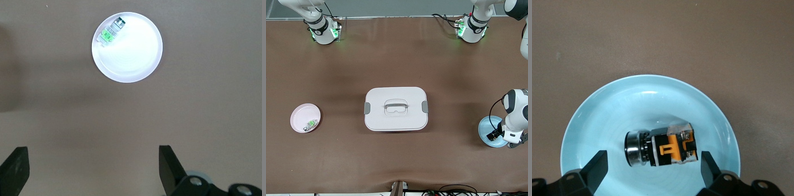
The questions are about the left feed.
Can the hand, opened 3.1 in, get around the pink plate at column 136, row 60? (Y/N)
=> N
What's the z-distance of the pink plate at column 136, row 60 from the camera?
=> 23.4 in
